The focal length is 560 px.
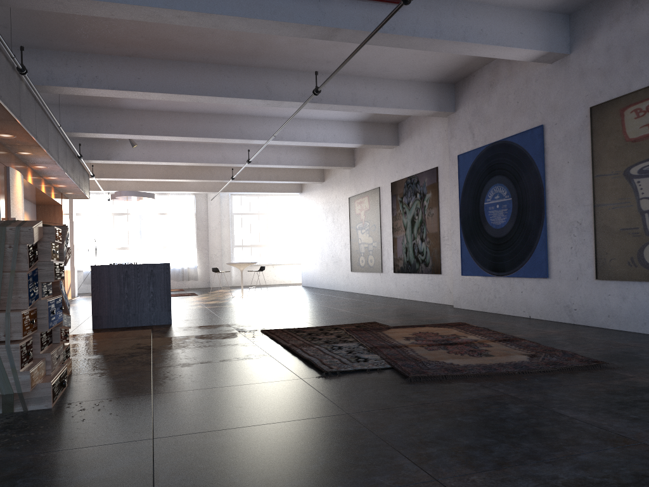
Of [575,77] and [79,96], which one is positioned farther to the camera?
[79,96]

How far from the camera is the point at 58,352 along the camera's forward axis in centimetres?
433

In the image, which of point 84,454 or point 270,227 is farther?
point 270,227

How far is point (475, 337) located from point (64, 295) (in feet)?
13.4

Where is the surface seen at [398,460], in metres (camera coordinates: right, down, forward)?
(0.23, 0.93, 2.55)

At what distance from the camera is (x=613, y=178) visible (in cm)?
656

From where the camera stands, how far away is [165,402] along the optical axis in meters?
3.78

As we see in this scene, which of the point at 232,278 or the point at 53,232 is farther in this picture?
the point at 232,278

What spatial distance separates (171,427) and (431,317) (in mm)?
5871

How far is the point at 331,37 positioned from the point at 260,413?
4574 mm

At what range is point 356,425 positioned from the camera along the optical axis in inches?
123

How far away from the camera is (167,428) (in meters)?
3.17

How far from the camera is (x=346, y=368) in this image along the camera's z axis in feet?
15.2

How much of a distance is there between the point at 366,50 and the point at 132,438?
263 inches

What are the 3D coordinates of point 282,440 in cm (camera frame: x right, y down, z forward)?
(-34, 95, 289)

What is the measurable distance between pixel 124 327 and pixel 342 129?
20.6 ft

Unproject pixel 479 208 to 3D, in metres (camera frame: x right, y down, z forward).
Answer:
(2.16, -0.77, 9.26)

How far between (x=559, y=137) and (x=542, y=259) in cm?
166

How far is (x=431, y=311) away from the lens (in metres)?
9.62

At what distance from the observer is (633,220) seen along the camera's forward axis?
6315 millimetres

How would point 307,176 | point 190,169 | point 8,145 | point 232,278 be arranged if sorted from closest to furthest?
point 8,145 → point 190,169 → point 307,176 → point 232,278

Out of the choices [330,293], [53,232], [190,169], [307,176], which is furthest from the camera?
[307,176]

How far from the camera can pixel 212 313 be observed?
10.5 m
